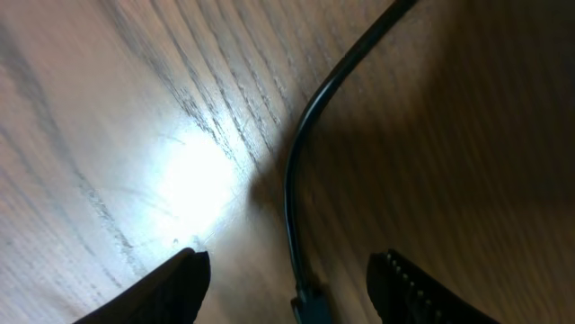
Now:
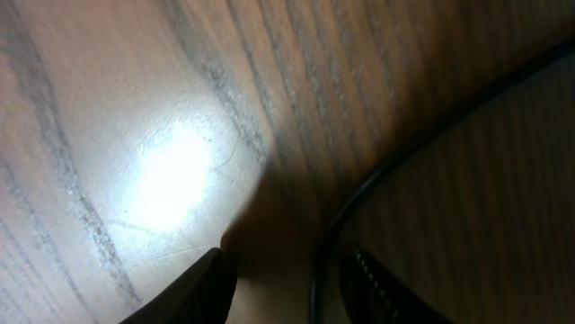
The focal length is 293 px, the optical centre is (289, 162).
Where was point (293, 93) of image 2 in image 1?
[213, 66]
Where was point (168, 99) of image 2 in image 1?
[123, 84]
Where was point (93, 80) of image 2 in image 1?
[67, 77]
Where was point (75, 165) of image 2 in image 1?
[66, 144]
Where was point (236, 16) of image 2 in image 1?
[160, 13]
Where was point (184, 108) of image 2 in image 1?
[136, 90]
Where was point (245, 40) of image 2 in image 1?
[170, 30]
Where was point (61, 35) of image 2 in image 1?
[38, 46]
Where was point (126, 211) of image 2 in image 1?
[108, 176]
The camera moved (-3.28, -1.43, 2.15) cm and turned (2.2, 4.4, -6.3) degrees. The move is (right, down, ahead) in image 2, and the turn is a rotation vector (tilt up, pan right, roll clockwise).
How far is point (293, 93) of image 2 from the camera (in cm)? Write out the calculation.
Match in image 1: (213, 66)
Lens distortion: small
Without the rotation = (213, 66) rotated by (-2.2, -4.4, 6.3) degrees = (200, 67)
Parallax in x = 200 − 293 = -93 px
Pixels from centre = 200 − 289 = -89 px
Depth = (focal length × move right − pixels from centre × move ahead) ÷ parallax = (293 × (-3.28) − (-89) × 2.15) ÷ (-93) = (-961.04 − (-191.35)) ÷ (-93) = -769.69 ÷ (-93) = 8.3 cm
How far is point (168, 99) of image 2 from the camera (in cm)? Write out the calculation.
Match in image 1: (123, 84)
Lens distortion: small
Without the rotation = (123, 84) rotated by (-2.2, -4.4, 6.3) degrees = (103, 73)
Parallax in x = 103 − 168 = -65 px
Pixels from centre = 103 − 289 = -186 px
Depth = (focal length × move right − pixels from centre × move ahead) ÷ parallax = (293 × (-3.28) − (-186) × 2.15) ÷ (-65) = (-961.04 − (-399.9)) ÷ (-65) = -561.14 ÷ (-65) = 8.6 cm
